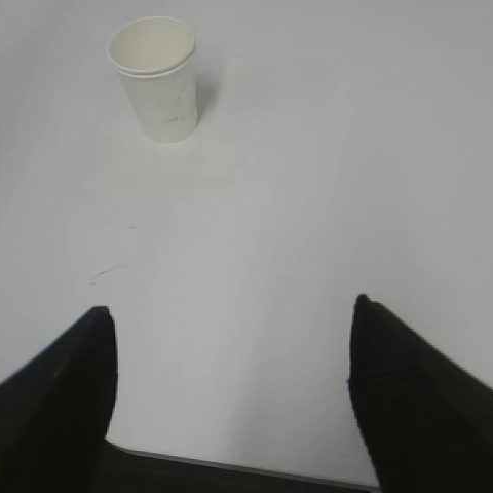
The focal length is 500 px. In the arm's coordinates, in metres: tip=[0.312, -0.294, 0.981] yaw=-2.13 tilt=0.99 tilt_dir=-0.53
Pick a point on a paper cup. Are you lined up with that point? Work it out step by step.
Paper cup: at (151, 50)
Where the gripper would land if it went straight down: (245, 461)
Error right in the image ≈ -0.070 m
Error up in the image ≈ 0.322 m
Image right, in the arm's axes = (cos(yaw), sin(yaw)) = (cos(-2.13), sin(-2.13)) = (-0.531, -0.848)
Image up, in the arm's axes = (-sin(yaw), cos(yaw)) = (0.848, -0.531)
Move = error right × image right + error up × image up = -0.070 × (-0.531, -0.848) + 0.322 × (0.848, -0.531) = (0.310, -0.112) m
New position = tip + move = (0.312, -0.294) + (0.310, -0.112) = (0.622, -0.406) m
Distance to move = √(0.310² + (-0.112)²) = 0.330 m
Lined up (within 0.02 m)? 0.330 ≥ 0.02, so no
